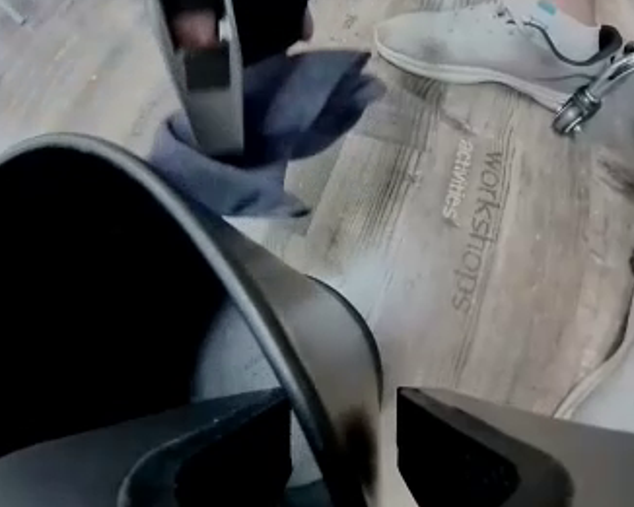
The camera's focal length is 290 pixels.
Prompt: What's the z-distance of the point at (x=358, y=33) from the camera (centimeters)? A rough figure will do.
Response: Estimated at 38 centimeters.

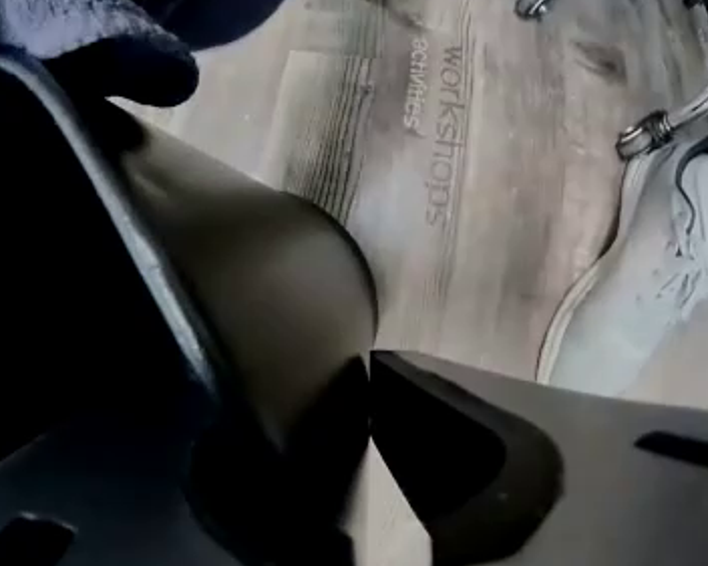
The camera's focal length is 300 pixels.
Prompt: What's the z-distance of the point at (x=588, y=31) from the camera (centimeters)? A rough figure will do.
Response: Estimated at 23 centimeters.

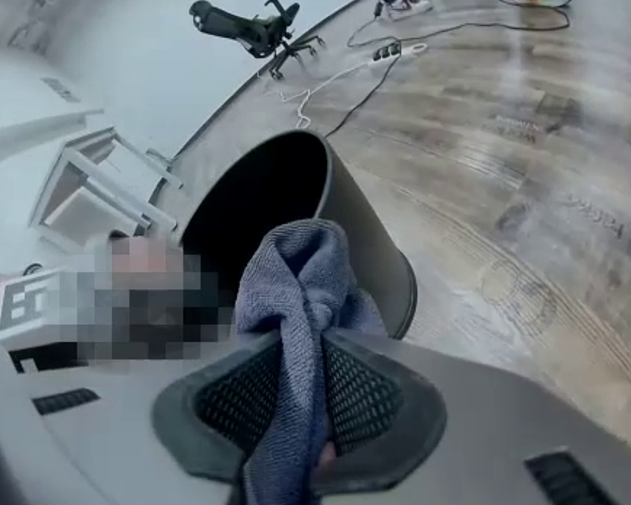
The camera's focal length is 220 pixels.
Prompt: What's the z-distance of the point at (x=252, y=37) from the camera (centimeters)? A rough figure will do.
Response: Estimated at 134 centimeters.

